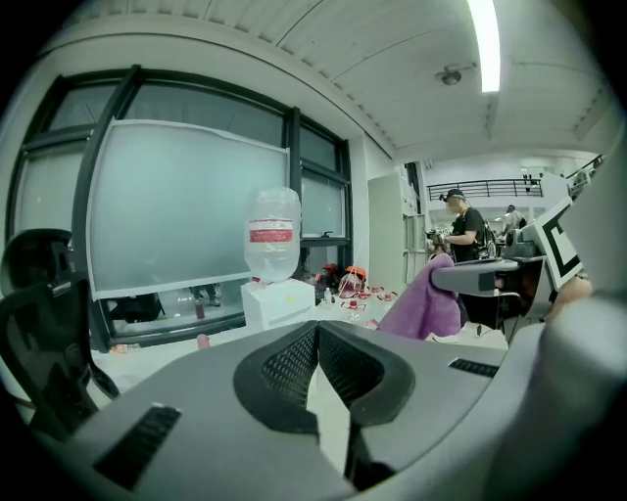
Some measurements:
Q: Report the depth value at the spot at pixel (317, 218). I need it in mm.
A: 1635 millimetres
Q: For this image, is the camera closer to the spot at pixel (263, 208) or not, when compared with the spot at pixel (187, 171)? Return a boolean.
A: True
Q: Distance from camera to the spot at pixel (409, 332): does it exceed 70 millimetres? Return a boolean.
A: True
